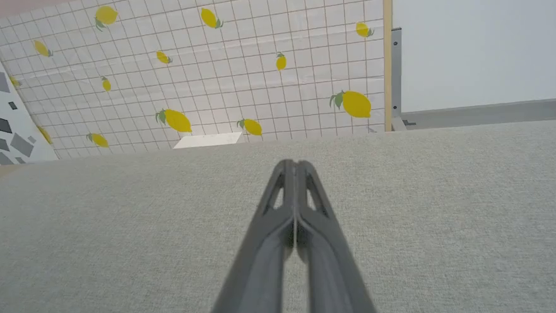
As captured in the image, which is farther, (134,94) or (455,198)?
(134,94)

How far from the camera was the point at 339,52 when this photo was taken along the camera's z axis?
0.75 meters

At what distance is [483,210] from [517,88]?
82.3 centimetres

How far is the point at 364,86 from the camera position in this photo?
78.7cm

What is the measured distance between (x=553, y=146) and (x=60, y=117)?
1.24m

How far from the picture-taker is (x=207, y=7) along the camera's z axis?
0.76 metres

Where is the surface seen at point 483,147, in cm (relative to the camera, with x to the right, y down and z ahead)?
(23.1, -0.9, 34.3)

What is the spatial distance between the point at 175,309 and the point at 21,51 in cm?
105.9

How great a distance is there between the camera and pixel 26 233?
1.153 feet

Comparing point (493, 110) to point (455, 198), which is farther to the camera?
point (493, 110)

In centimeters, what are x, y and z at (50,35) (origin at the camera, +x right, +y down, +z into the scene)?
(-65.5, -34.7, 86.6)

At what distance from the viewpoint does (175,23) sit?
0.79 meters

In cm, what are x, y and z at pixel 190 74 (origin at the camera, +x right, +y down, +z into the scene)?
(-24.5, -22.9, 86.3)

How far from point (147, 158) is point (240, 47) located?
453mm

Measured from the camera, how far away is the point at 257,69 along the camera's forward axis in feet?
2.69

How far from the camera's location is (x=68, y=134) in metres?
1.05

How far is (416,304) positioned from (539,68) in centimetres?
94.8

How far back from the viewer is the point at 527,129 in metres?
0.36

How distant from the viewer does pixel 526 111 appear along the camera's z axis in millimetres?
889

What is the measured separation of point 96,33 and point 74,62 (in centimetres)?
13.0

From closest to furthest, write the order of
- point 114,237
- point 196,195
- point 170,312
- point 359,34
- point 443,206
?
1. point 170,312
2. point 443,206
3. point 114,237
4. point 196,195
5. point 359,34

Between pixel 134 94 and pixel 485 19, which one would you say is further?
pixel 134 94

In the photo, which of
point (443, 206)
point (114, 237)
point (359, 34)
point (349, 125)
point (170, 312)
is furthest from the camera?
point (349, 125)
